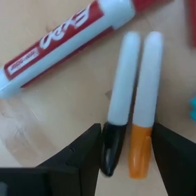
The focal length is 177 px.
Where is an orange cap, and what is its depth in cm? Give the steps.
Position in the image: (140, 152)
Endpoints: (129, 151), (150, 153)
Size in the image = √((150 − 129)² + (153 − 151)²) = 21 px
Real size ≈ 1.2 cm
Depth = focal length × real size / size in the image = 177 × 1.2 / 21 = 10.1 cm
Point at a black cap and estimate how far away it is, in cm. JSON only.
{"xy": [110, 151], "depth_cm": 9.9}
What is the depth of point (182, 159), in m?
0.068
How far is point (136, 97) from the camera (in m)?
0.095
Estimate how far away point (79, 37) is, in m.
0.086
